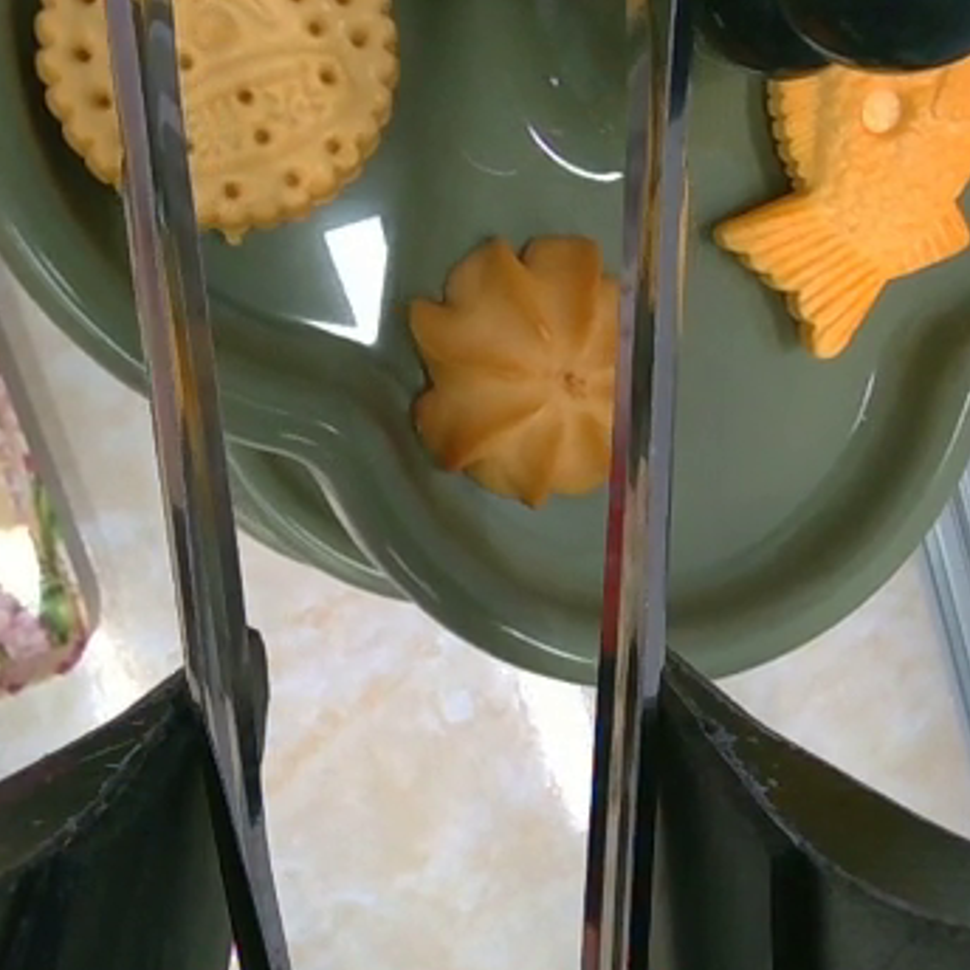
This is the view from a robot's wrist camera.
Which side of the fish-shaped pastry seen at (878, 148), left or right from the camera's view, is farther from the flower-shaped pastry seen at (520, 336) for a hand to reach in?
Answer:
Right
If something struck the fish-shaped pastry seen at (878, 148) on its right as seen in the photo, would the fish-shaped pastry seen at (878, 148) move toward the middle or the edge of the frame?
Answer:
The middle
